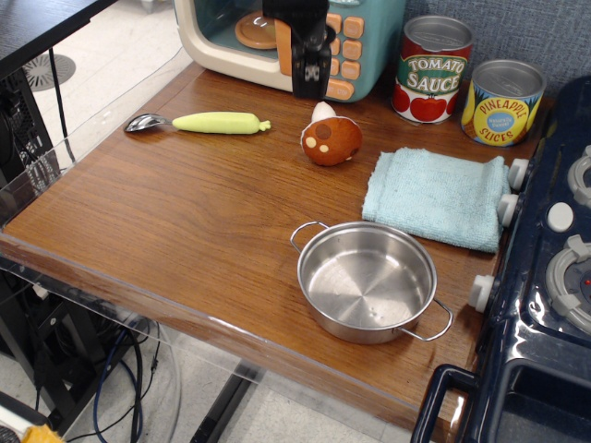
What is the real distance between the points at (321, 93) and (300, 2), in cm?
7.0
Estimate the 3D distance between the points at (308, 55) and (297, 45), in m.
0.088
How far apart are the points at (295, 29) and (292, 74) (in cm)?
3.3
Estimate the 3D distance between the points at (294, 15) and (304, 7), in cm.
0.9
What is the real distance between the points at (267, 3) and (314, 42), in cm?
4.6
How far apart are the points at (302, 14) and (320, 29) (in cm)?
2.0
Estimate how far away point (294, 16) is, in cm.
40.7
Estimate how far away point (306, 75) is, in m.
0.407
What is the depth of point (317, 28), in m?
0.399
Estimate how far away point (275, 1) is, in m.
0.398
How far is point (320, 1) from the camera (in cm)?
39.9
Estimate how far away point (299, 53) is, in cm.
40.5
